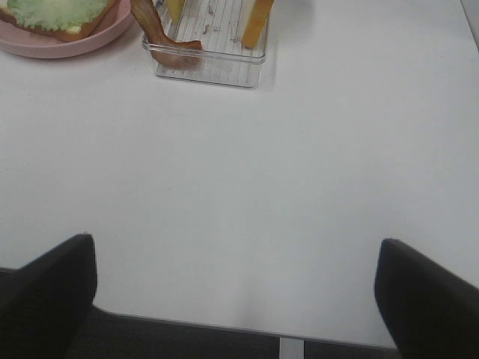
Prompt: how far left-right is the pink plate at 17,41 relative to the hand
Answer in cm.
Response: 24.9 cm to the left.

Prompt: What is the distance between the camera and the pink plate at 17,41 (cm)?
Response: ~43.6 cm.

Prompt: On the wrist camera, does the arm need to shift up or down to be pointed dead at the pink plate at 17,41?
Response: Up.

